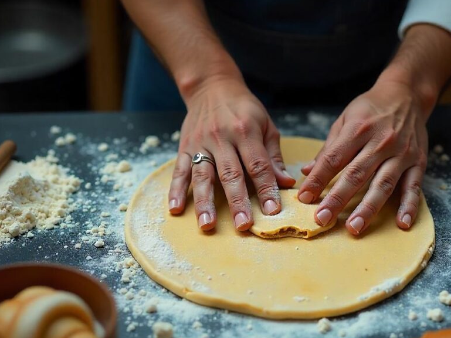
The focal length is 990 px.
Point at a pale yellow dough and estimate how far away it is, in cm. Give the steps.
Location: (274, 262)
Endpoints: (128, 242), (426, 264)
Span in the image = sqrt((426 - 128)^2 + (264 - 242)^2) = 299 px
Actual span ≈ 30.0 cm
Depth = focal length * actual span / span in the image = 990 * 30.0 / 299 = 99.3 cm
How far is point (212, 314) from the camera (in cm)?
94.2
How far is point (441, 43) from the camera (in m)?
1.17
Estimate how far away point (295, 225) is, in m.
1.02
